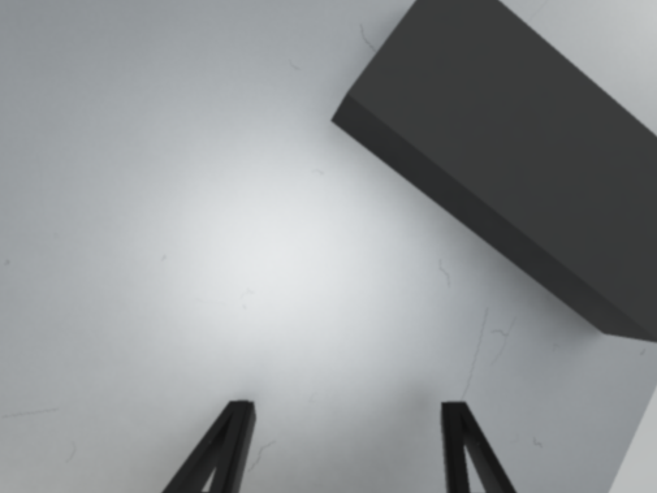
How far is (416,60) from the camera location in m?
0.135

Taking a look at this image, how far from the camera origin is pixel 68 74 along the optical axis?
150mm

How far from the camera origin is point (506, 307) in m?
0.161

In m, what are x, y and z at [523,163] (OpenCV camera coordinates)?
(0.040, -0.017, 0.137)

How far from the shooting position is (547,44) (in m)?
0.139

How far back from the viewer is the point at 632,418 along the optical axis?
164 millimetres

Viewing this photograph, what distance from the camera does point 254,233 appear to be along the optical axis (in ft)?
0.504

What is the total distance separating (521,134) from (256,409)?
8.3cm

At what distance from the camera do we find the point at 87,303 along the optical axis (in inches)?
5.84

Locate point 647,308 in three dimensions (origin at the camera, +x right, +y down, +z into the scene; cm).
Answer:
(6.8, 1.3, 13.9)

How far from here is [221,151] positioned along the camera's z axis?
0.153 meters
